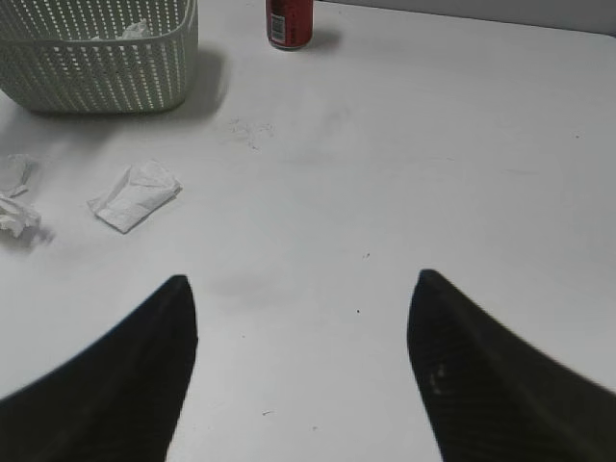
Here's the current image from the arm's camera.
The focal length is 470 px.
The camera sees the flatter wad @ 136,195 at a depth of 40.4 centimeters.
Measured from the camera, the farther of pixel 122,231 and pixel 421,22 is pixel 421,22.
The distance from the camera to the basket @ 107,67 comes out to 42.7 centimeters.
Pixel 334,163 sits 45.2 centimeters from the camera.
